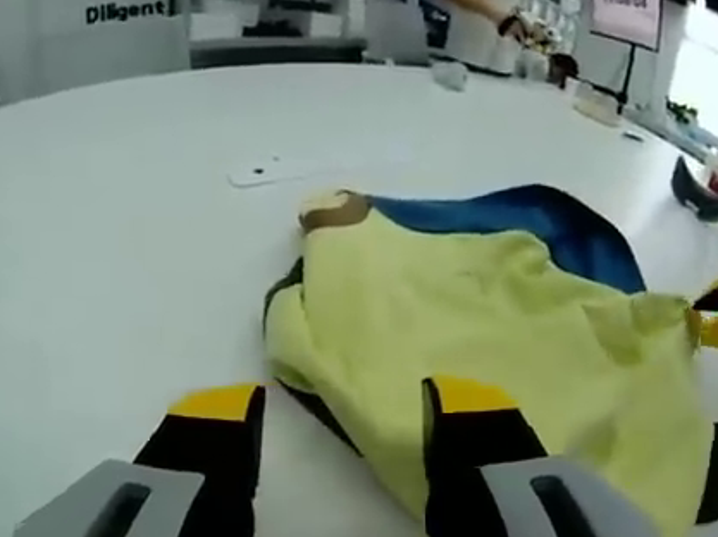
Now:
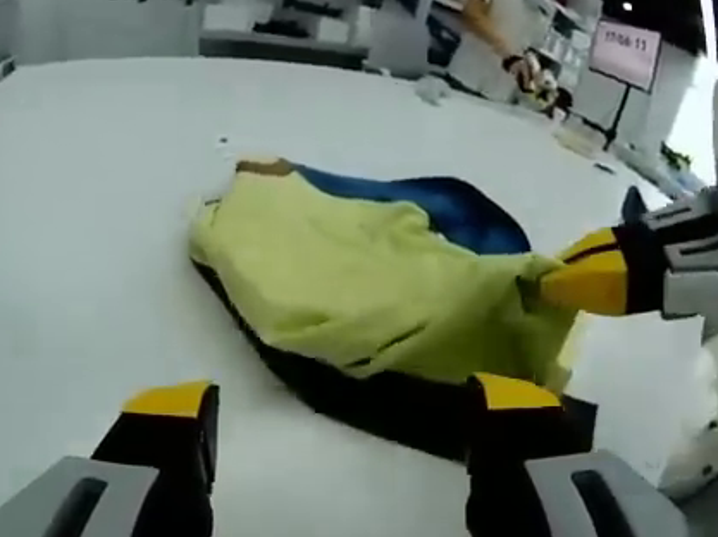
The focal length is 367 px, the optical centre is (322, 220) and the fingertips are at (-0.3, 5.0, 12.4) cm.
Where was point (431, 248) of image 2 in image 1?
[566, 292]
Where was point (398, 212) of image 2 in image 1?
[510, 246]
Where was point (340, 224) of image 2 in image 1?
[442, 274]
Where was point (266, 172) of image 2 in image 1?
[343, 223]
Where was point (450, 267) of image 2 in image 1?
[603, 320]
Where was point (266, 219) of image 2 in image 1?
[360, 287]
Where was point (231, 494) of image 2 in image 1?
out of view
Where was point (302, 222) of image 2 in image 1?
[400, 281]
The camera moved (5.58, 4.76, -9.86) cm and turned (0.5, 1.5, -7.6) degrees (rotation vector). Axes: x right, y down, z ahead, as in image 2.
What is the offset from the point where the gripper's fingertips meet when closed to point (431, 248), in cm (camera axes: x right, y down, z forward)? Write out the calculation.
In image 1: (566, 292)
Lens distortion: too large to triangulate
Depth by eye ≈ 31.5 cm
Right of the camera ≈ 9.6 cm
Down from the camera ≈ 2.5 cm
From the fingertips = (right, down, depth) − fingertips = (9.6, 2.5, 31.5) − (-0.3, 5.0, 12.4) = (9.9, -2.5, 19.1) cm
Between the fingers? no
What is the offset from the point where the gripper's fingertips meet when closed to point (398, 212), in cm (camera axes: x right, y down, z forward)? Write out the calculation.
In image 1: (510, 246)
Lens distortion: too large to triangulate
Depth by eye ≈ 35.1 cm
Right of the camera = (x − centre x) × depth / focal length = (398 − 322) × 35.1 / 367 = 7.3 cm
Down from the camera = (y − centre y) × depth / focal length = (212 − 220) × 35.1 / 367 = -0.8 cm
From the fingertips = (right, down, depth) − fingertips = (7.3, -0.8, 35.1) − (-0.3, 5.0, 12.4) = (7.6, -5.8, 22.7) cm
Between the fingers? no
